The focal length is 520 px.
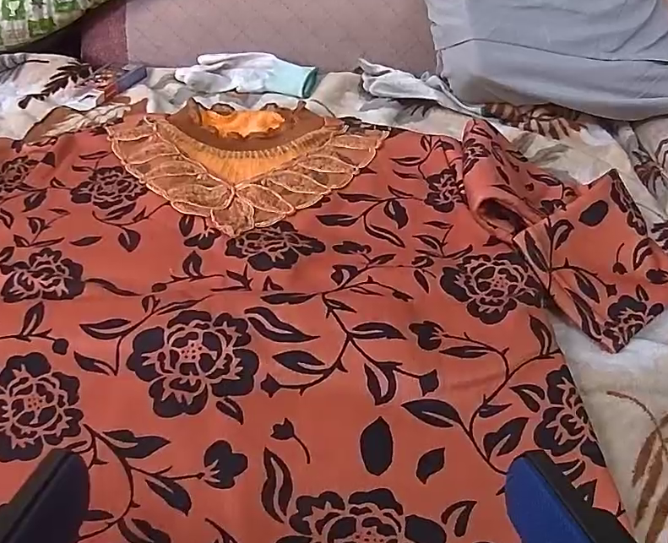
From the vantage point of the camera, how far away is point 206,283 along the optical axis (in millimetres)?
352

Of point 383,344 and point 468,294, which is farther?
point 468,294

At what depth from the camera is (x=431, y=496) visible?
0.808ft

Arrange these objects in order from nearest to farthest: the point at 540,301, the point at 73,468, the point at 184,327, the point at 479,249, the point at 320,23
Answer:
the point at 73,468
the point at 184,327
the point at 540,301
the point at 479,249
the point at 320,23

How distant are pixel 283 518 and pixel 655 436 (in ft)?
0.79

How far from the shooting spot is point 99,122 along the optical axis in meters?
0.54

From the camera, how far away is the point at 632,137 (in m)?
0.57

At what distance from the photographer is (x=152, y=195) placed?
427 millimetres

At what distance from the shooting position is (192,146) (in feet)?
1.62

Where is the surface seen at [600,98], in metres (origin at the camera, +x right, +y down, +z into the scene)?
(0.325, -0.212, 0.547)

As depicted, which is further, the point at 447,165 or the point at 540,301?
the point at 447,165

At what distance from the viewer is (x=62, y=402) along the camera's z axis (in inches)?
10.33

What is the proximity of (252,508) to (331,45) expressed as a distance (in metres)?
0.59

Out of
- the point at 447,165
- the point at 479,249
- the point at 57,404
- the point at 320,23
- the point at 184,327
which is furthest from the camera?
the point at 320,23

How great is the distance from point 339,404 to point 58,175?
0.36 metres

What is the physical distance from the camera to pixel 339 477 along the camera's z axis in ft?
0.82

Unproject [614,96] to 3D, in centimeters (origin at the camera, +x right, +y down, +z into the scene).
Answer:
(34.6, -21.7, 54.7)

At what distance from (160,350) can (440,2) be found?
509mm

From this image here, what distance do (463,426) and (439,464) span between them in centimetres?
2.9

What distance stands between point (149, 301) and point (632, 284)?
0.36m

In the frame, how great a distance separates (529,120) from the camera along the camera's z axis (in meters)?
0.60

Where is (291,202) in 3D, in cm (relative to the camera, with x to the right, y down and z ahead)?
(-3.6, -5.9, 44.3)
